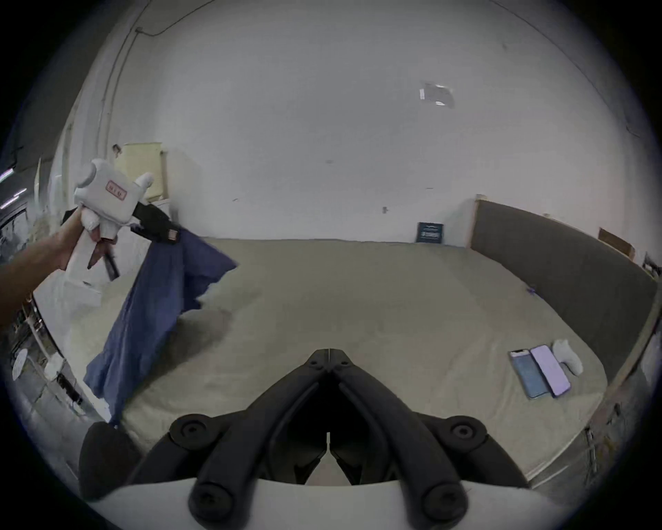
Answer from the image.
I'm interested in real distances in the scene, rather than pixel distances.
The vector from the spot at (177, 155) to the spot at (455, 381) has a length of 200.7cm.
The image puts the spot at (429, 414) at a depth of 24.3cm.
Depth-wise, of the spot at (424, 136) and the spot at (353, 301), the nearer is the spot at (353, 301).
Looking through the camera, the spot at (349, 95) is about 86.9cm away.
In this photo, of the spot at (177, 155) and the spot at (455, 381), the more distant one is the spot at (177, 155).
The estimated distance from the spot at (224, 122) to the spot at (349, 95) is 84.5cm.
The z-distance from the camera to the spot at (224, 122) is 97.6cm.
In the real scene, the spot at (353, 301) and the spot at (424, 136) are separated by 105.9cm, point to point.
